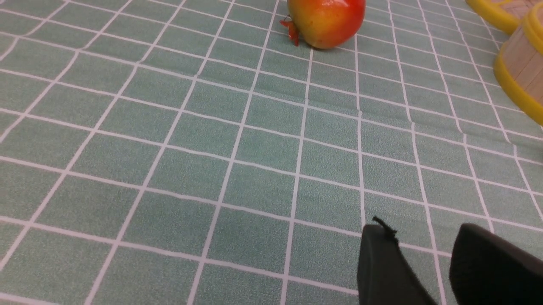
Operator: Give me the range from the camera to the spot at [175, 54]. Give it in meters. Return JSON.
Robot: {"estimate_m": 0.345}
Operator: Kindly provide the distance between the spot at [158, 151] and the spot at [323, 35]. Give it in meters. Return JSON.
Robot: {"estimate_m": 0.204}
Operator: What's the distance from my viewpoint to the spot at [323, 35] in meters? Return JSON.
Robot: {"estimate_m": 0.374}
